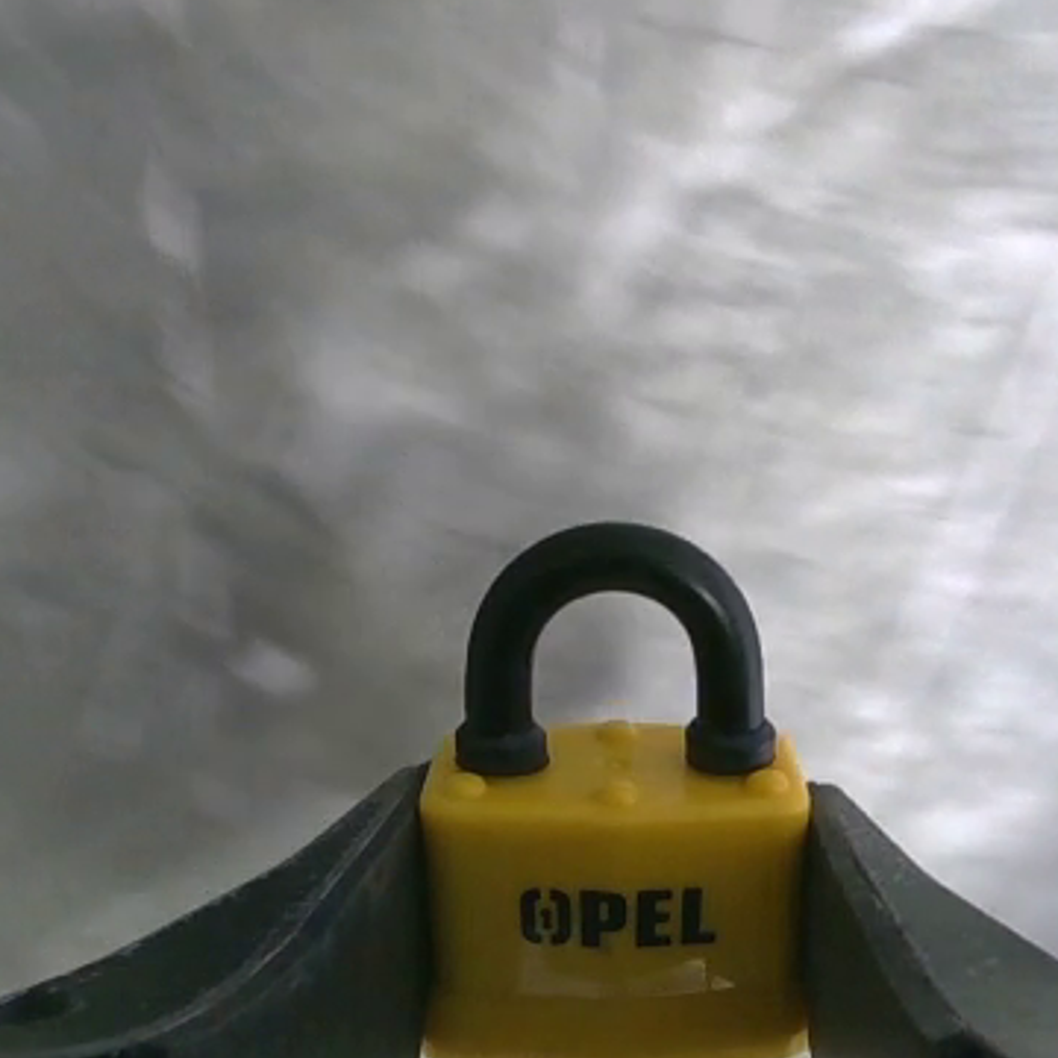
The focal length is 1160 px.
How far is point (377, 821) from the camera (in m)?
0.122
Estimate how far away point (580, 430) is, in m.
0.172
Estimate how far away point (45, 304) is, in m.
0.121
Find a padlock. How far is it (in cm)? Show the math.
Location: (609, 862)
Edge pixels: (421, 803), (809, 803)
Apparent size = 809 - 421 = 388 px
Actual size ≈ 4.2 cm
Depth = focal length · actual size / apparent size = 1160 · 4.2 / 388 = 12.6 cm
